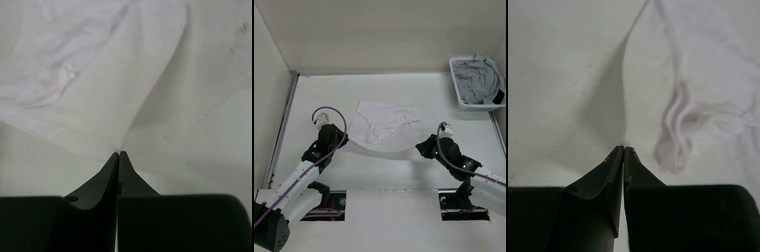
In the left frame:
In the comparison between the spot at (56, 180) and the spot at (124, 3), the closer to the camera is the spot at (124, 3).
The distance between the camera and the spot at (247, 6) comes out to 181 millimetres.
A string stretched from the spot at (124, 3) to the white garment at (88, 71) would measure 93 millimetres.
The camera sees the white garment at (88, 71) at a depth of 293 millimetres.
